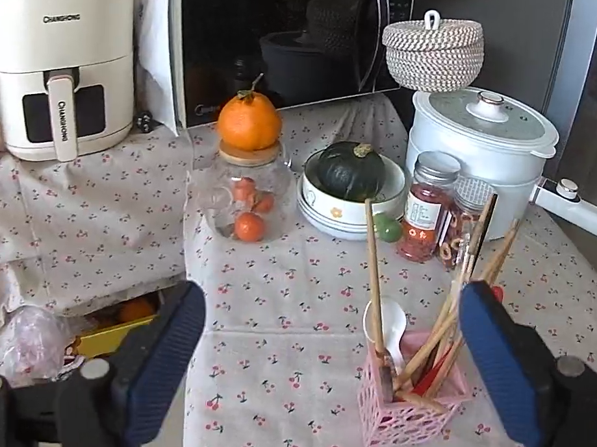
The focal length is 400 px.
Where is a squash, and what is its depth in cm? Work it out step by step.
Pixel: (349, 171)
Edges: (314, 165), (384, 176)
Span in pixels = sqrt((384 - 314)^2 + (176 - 165)^2) = 71 px
Actual span: about 10.0 cm
Depth = focal length * actual span / span in pixels = 400 * 10.0 / 71 = 56.3 cm
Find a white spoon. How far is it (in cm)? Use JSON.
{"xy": [393, 318], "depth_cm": 30.8}
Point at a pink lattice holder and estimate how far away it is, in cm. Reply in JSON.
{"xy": [400, 423], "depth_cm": 28.5}
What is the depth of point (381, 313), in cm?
29.3
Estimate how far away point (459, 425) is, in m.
0.333
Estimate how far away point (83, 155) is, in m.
0.521
